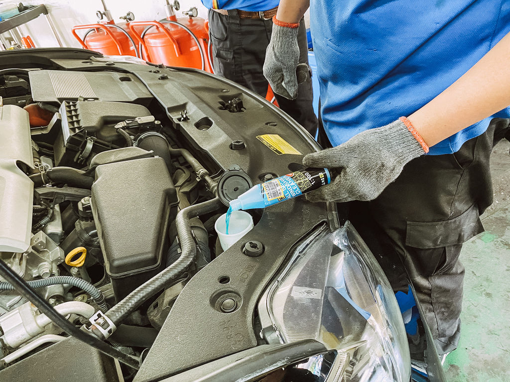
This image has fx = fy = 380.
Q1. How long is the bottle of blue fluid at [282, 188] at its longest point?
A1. 6.1 inches

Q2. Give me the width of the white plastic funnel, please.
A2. 2.5 inches

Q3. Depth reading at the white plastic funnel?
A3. 24.5 inches

